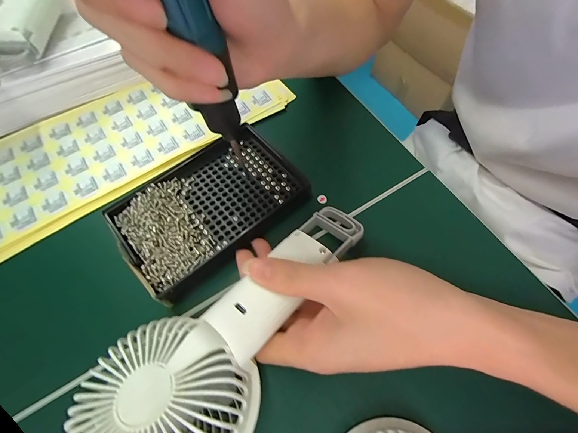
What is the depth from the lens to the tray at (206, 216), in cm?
23.2
